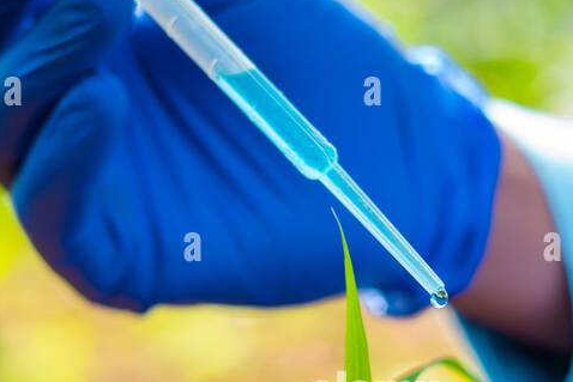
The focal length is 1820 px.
The real width of the blue liquid in pipette @ (326,168) is roughly 0.7 cm.
The range from the camera to the blue liquid in pipette @ (326,168) is 42.5 cm.
The longest visible dimension of the blue liquid in pipette @ (326,168) is 7.3 cm.
